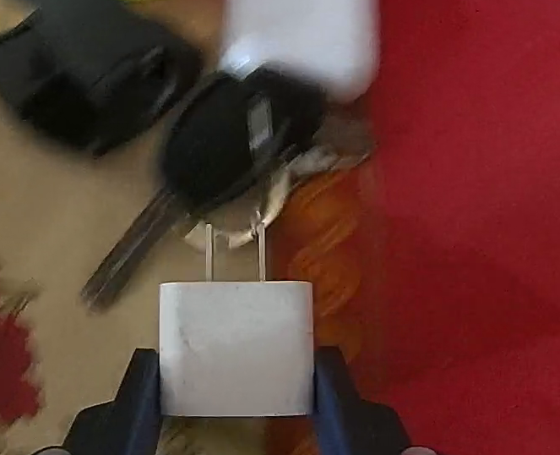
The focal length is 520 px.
When you look at this picture and think about how far things are from the camera, which would you say is nearer, the spot at 250,212 or the white charger? Reply in plain English. If it isn't there, say "None". It looks like the white charger is nearer.
